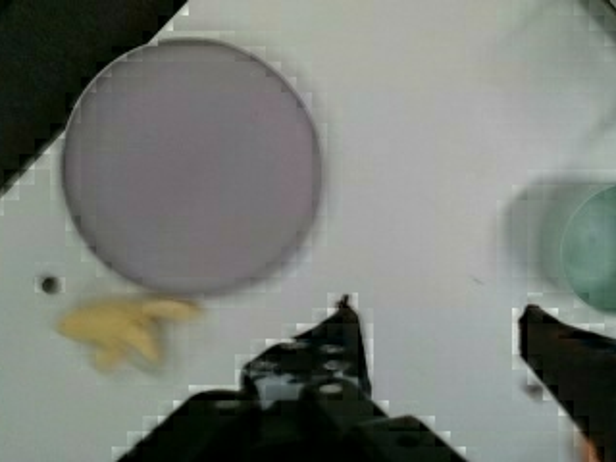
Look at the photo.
* **the lilac plate at (191, 164) camera range:** 20.7 inches.
* **range to the white table at (422, 124):** 21.9 inches.
* **the point at (563, 203) depth from viewpoint:** 21.8 inches.
* **the point at (160, 262) distance to camera:** 20.7 inches.
* **the point at (283, 416) camera distance:** 4.3 inches.
